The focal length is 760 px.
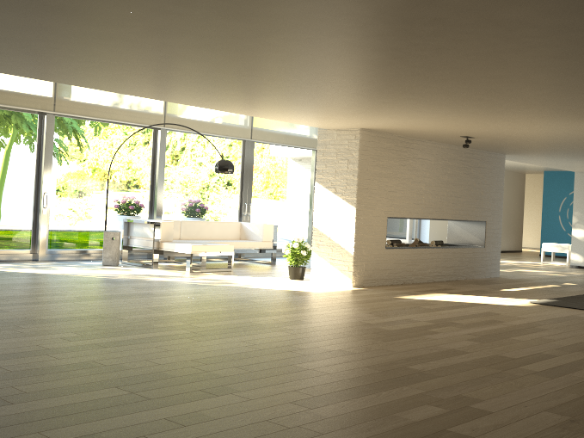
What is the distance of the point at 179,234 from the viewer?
38.1ft

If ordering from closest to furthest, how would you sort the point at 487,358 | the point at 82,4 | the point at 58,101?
the point at 82,4, the point at 487,358, the point at 58,101

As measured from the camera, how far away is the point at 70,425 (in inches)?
127

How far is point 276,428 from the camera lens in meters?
3.29

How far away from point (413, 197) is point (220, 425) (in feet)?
23.7

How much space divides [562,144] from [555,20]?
648 cm

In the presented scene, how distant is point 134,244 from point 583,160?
7255 millimetres

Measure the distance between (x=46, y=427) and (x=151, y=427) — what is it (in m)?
0.42

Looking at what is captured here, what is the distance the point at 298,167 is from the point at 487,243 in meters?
4.25

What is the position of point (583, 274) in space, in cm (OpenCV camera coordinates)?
(530, 100, 1365)

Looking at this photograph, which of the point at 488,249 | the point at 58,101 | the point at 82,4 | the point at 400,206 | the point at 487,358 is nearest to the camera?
the point at 82,4

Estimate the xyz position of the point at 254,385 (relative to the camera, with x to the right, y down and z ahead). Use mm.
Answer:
(-197, 878, 4053)

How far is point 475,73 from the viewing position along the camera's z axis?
5281mm

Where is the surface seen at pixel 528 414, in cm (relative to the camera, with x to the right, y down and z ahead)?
(116, 95, 370)

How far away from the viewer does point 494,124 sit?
812 cm

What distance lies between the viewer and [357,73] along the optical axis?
5562 millimetres

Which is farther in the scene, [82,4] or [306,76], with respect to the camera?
[306,76]

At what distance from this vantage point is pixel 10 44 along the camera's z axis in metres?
5.25

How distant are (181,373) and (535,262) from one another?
13465 mm

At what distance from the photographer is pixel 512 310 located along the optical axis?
7808 mm

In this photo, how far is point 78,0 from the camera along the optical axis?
3.95 metres

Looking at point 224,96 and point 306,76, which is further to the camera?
point 224,96

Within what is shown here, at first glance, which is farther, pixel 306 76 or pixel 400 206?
pixel 400 206
